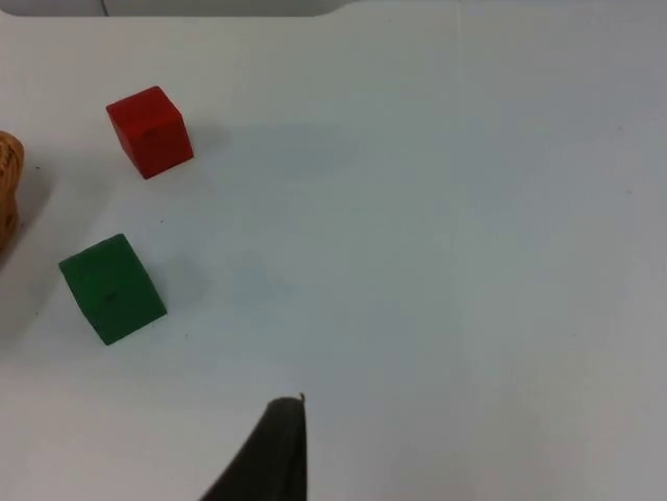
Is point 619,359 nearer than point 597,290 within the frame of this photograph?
Yes

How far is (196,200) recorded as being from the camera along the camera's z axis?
0.543 meters

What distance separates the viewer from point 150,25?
692 mm

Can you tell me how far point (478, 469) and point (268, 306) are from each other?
0.187 m

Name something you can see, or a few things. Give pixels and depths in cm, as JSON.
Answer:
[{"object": "red cube", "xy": [151, 129], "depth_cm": 52.5}, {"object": "green cube", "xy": [110, 289], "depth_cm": 43.2}]

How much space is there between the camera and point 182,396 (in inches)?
17.28

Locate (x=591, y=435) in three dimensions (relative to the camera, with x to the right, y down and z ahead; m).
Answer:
(0.166, 0.107, 0.411)

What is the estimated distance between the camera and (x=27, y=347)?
0.466 m

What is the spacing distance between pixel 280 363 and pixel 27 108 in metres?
0.381

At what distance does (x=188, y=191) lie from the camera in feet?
1.803

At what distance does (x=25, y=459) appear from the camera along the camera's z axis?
0.417 meters

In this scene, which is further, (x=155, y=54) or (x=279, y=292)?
(x=155, y=54)

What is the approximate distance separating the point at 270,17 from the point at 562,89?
1.085 ft

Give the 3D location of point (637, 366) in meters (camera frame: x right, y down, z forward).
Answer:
(0.208, 0.067, 0.438)

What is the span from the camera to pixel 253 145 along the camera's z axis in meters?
0.580

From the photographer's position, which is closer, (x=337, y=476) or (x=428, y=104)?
(x=337, y=476)

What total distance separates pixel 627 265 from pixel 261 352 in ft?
0.933

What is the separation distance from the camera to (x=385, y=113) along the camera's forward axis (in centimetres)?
59.8
